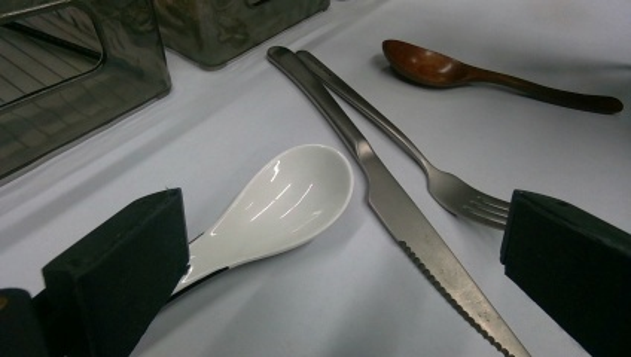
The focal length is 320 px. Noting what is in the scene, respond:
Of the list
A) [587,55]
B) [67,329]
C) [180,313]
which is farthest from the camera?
[587,55]

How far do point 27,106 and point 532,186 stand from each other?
0.251m

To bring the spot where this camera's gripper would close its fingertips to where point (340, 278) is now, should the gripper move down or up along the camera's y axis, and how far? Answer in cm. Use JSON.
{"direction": "down", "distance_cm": 3.4}

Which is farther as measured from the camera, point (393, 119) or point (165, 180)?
point (393, 119)

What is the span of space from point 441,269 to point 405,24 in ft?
0.777

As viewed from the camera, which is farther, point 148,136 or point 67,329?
point 148,136

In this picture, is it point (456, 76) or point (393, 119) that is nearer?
point (393, 119)

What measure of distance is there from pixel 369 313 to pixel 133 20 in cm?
17.1

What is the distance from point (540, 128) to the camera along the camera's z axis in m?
0.217

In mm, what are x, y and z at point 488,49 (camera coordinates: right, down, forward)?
(152, -113, 281)

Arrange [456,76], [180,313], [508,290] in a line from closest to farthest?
[180,313], [508,290], [456,76]

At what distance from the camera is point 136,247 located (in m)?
0.065

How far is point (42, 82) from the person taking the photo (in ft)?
0.603

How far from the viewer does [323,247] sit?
0.142 m

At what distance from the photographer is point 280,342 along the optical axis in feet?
0.382

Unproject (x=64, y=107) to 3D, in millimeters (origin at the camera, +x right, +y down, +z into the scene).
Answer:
(-116, -33, 148)

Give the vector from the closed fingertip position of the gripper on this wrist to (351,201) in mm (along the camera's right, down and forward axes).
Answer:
(8, 4, 46)

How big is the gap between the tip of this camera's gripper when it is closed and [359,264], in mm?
40

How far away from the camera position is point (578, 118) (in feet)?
0.754

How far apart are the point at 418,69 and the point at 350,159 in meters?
0.094

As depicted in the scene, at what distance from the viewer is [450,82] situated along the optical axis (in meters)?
0.224

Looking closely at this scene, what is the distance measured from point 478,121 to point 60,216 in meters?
0.237

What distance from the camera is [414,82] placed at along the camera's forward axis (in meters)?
0.232

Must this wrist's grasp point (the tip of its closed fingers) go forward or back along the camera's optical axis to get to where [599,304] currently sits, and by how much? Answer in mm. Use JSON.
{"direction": "back", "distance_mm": 54}

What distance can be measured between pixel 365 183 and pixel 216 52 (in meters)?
0.128

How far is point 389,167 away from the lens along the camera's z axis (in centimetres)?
17.6

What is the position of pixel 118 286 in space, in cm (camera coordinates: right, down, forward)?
(-3.8, 2.1, 6.1)
